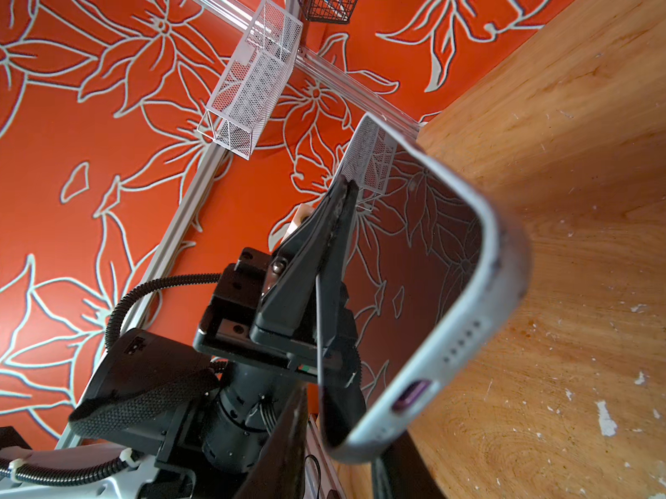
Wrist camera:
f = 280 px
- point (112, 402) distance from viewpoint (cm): 17.7
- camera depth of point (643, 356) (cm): 18.0
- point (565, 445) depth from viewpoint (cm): 20.0
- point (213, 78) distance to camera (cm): 64.5
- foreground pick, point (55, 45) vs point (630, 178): point (630, 178)
